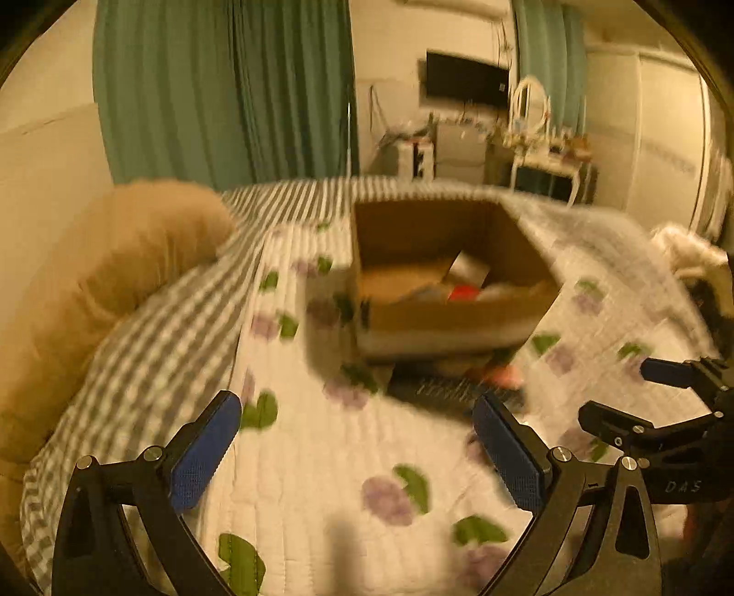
### So how far away from us is point x=219, y=286 in this picture? Answer in inches.
About 11.0 inches.

### So how far away from us is point x=267, y=241 in this picture? Answer in inches.
About 17.5 inches.

### So how far away from us is point x=333, y=107 in this picture? Answer in inches.
About 72.5 inches.

### So how far away from us is point x=430, y=127 in this picture? Answer in inches.
About 64.6 inches.

### So how far away from us is point x=459, y=369 in this picture? Answer in inches.
About 12.0 inches.

### So how far away from us is point x=498, y=214 in this picture? Answer in inches.
About 14.2 inches.

### From the camera's point of view, is point x=247, y=206 more than 50 inches away? (Y/N)
N

